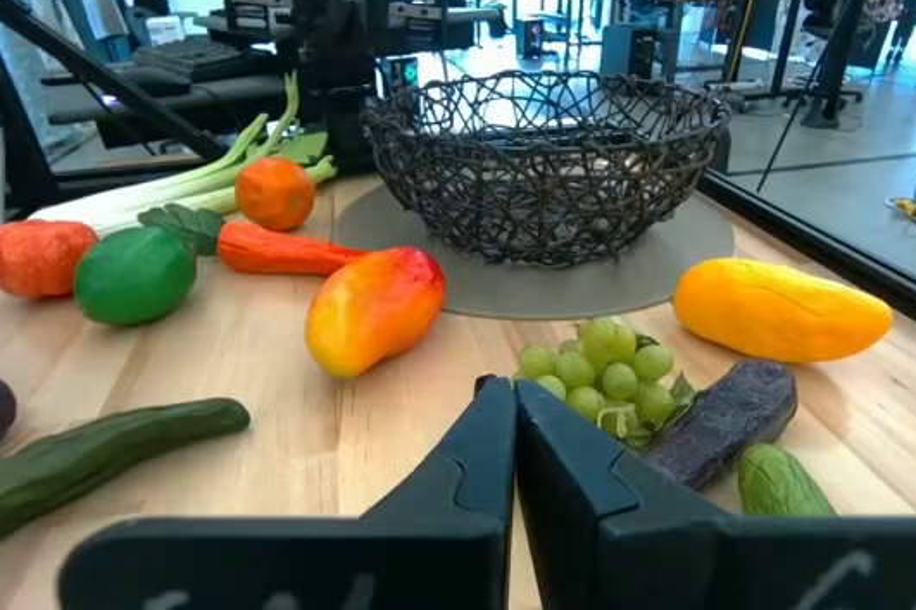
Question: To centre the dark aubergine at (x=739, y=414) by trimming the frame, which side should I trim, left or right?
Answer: left

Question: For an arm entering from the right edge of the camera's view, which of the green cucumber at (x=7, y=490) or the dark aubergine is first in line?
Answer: the dark aubergine

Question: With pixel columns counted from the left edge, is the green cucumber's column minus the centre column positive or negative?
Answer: negative

